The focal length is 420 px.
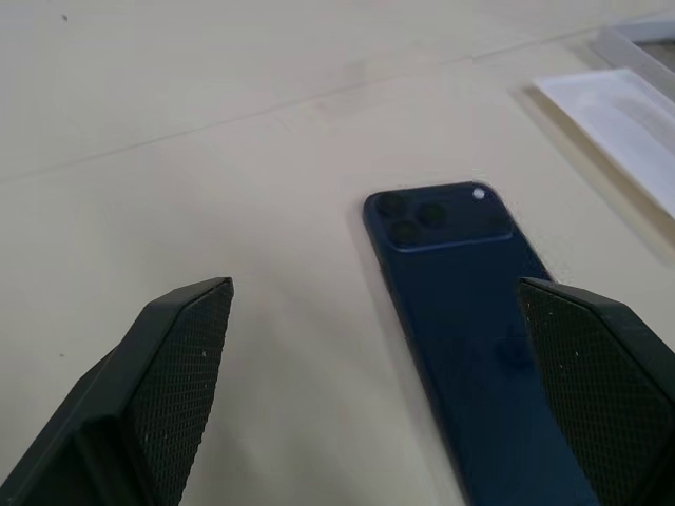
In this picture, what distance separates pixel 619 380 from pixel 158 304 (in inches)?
3.12

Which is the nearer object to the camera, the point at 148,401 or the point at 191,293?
the point at 148,401

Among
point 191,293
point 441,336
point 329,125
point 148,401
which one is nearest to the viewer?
point 148,401

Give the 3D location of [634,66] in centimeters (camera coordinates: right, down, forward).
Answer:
(22.4, -14.5, 30.7)

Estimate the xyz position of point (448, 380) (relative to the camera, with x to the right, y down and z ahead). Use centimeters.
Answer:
(4.0, 4.6, 15.1)

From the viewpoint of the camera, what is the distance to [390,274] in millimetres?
181

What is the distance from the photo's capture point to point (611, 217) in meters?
0.214

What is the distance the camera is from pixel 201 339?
0.080m

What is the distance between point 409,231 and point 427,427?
0.289 feet

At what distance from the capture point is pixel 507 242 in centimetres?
19.5

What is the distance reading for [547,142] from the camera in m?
0.249

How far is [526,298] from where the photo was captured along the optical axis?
0.097 meters

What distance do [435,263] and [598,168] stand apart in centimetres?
13.2

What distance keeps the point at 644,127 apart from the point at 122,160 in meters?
0.320

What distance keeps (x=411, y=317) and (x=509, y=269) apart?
5.5cm

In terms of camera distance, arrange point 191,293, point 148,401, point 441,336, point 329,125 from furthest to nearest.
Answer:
point 329,125
point 441,336
point 191,293
point 148,401

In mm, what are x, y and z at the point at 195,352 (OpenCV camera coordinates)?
(-27, 18, 77)

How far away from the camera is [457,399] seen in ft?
0.480

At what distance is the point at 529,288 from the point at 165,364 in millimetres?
79

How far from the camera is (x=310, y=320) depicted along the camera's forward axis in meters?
0.166

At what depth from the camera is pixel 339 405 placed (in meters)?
0.145

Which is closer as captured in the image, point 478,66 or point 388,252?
point 388,252

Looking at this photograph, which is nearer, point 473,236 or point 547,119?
point 473,236
